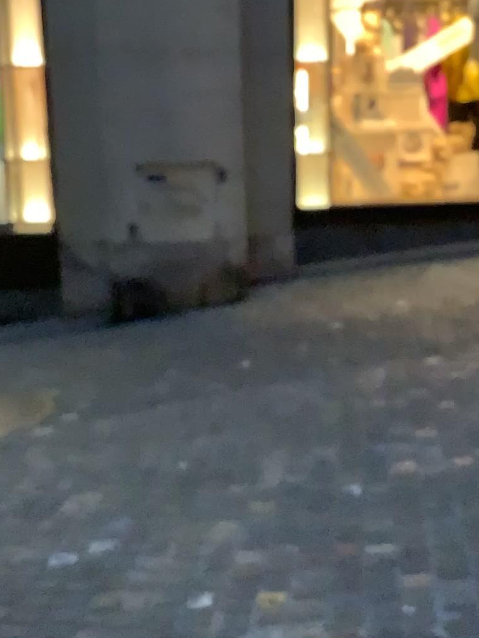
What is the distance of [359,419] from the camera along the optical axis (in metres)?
4.45

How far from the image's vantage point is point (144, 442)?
4525mm

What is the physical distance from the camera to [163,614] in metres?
2.92

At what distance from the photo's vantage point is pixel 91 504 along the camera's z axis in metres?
3.86

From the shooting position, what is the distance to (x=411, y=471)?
12.4 feet

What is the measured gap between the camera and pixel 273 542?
331cm

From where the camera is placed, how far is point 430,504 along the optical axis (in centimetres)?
344

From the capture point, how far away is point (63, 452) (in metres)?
4.55
